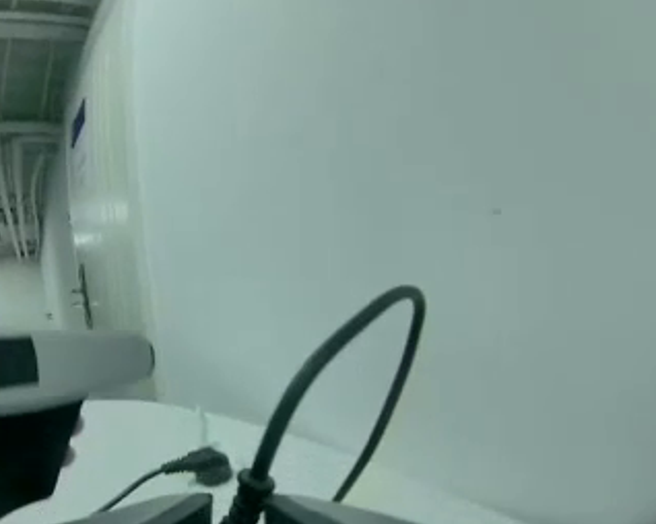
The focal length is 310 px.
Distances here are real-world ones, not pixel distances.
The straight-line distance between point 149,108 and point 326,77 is 46.9 centimetres.
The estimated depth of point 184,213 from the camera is 52.3 centimetres.
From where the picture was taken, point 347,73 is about 31.5 centimetres away.
